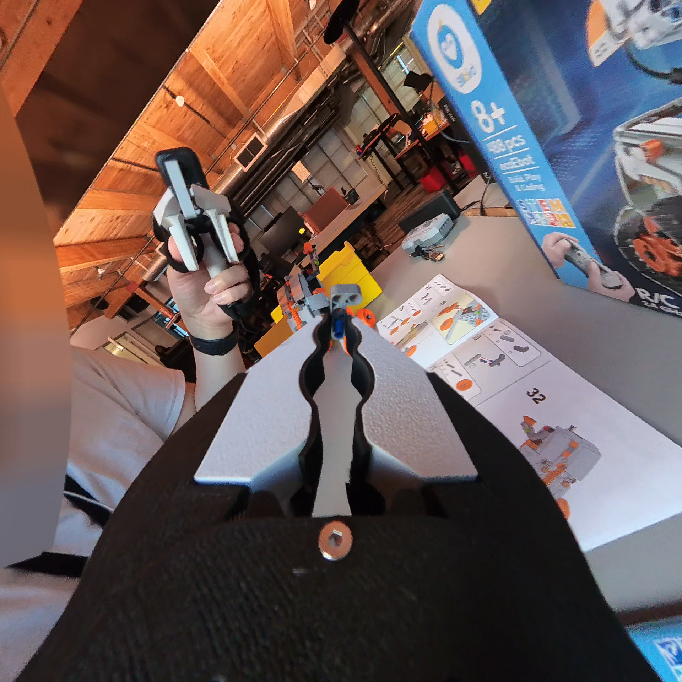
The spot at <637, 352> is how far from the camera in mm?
172 mm
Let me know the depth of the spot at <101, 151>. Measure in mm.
2329 mm
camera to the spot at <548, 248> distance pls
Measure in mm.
230 mm
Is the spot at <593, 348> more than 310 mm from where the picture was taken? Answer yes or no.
No
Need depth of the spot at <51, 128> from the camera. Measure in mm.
2242 mm
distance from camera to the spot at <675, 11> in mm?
81 mm
